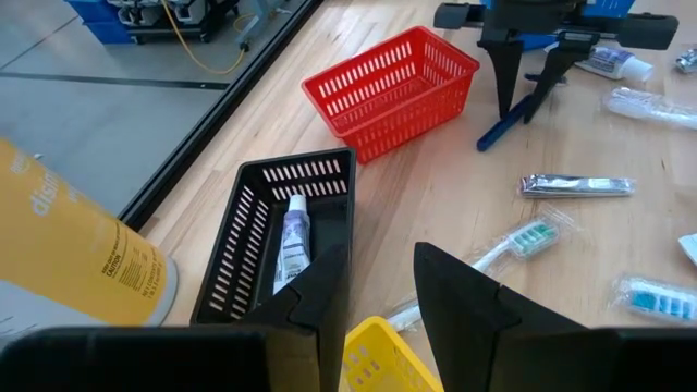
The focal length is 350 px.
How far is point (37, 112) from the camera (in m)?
2.65
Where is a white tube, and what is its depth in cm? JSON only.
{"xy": [294, 239], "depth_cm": 30.4}
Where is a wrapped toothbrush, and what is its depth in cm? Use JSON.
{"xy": [524, 239], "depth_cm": 26.0}
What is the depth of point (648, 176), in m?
0.28
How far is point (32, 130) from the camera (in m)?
2.50
